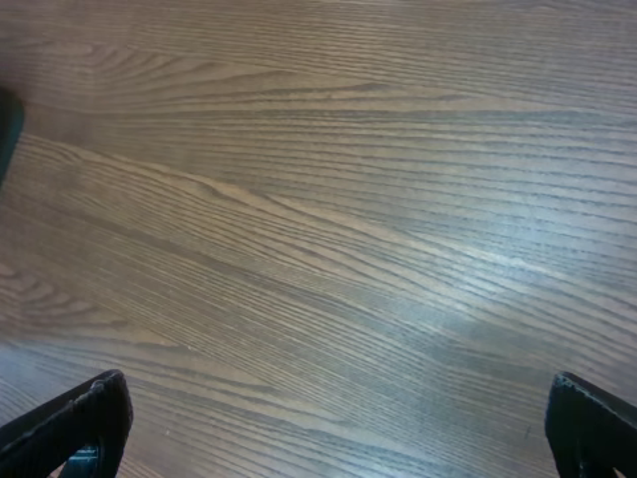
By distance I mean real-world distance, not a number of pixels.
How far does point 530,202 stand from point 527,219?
1.3 cm

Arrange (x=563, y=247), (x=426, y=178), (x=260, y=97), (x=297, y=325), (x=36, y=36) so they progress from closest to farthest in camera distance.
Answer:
(x=563, y=247)
(x=426, y=178)
(x=297, y=325)
(x=260, y=97)
(x=36, y=36)

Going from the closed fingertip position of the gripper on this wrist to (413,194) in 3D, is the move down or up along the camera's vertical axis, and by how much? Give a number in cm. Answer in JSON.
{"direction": "up", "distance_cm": 7.1}

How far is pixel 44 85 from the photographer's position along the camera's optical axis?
0.552 meters

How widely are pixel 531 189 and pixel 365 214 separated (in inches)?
5.22

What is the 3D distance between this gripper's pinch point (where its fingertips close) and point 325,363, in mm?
282

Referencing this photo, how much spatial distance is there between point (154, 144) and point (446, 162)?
0.309 meters

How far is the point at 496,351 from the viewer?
12.52 inches

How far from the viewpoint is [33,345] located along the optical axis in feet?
1.644

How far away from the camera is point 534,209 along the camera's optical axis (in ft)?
1.049

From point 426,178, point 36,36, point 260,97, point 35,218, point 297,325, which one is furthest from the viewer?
point 36,36

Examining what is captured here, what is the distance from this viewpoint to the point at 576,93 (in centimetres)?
31.8

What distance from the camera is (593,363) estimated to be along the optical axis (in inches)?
11.54

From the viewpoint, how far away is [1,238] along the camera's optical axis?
545 mm

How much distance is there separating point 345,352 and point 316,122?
0.208 m

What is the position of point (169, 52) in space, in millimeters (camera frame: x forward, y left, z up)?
(479, 164, 206)

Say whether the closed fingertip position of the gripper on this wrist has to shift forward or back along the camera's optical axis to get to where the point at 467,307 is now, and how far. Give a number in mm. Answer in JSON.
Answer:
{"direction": "forward", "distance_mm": 235}

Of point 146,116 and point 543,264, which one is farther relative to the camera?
point 146,116

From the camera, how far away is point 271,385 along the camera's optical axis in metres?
0.384

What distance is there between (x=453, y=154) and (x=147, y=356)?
1.147 ft

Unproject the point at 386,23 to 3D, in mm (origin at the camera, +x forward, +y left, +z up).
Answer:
(385, -62, 195)

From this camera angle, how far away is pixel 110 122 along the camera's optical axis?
49.9cm

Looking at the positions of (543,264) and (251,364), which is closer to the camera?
(543,264)

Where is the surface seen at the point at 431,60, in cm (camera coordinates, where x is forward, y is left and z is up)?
(36.5, -9.8, 15.4)

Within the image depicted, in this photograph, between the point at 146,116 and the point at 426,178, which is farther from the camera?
the point at 146,116

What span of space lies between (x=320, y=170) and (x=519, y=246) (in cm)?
18.0

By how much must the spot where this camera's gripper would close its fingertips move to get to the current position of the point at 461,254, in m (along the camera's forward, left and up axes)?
(0.241, -0.109, 0.022)
